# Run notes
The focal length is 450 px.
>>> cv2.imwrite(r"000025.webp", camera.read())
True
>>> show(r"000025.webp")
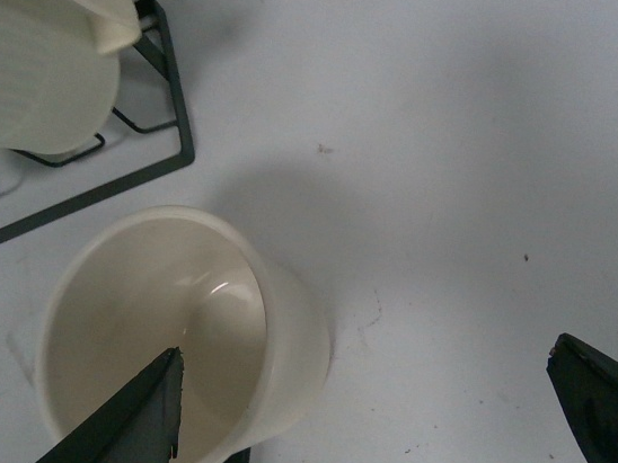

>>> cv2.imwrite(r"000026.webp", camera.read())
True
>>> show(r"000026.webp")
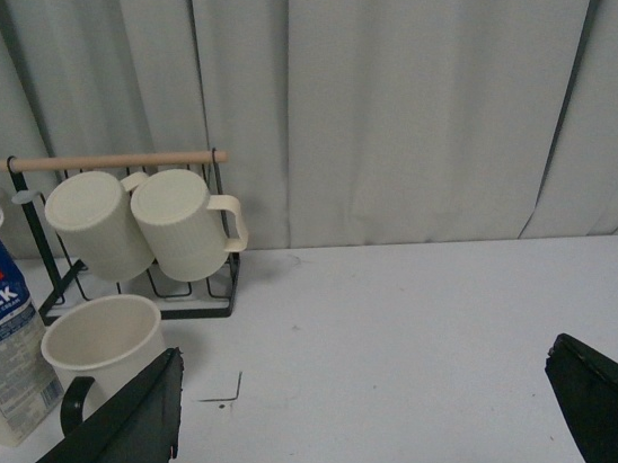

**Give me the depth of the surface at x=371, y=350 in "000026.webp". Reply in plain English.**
About 0.466 metres from the camera.

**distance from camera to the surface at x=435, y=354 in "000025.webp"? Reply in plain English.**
The depth is 0.203 metres.

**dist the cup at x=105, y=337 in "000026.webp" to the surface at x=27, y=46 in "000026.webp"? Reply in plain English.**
Around 0.326 metres.

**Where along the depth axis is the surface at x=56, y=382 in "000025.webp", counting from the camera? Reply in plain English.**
0.164 metres, roughly.

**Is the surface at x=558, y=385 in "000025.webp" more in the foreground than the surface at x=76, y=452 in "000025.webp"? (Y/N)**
N

